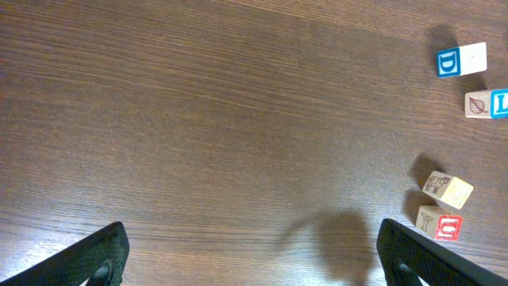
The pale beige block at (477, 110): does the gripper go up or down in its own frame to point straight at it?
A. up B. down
B
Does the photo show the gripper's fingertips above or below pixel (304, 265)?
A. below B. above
B
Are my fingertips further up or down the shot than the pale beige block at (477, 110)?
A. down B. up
A
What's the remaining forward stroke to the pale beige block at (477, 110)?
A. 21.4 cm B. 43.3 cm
A
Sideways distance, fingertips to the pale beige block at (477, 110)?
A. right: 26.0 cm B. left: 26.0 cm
A
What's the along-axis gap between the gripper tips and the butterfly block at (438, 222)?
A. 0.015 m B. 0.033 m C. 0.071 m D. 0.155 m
D
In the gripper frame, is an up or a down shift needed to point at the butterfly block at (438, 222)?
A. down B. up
A
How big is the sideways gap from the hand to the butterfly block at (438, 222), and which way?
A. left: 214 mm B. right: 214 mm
B
